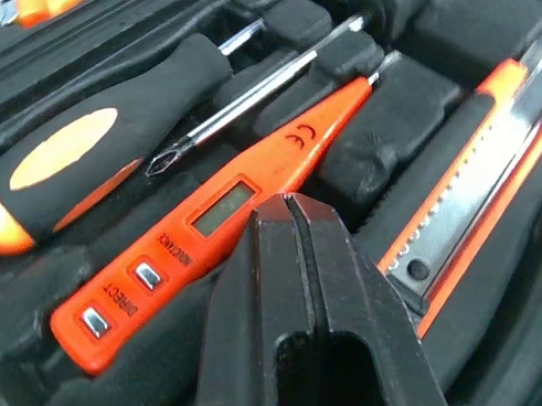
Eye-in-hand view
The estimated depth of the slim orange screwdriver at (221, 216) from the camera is 0.099 meters.
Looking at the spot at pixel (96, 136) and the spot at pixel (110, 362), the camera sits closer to the spot at pixel (110, 362).
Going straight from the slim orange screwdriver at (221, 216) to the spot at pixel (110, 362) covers 0.037 meters.
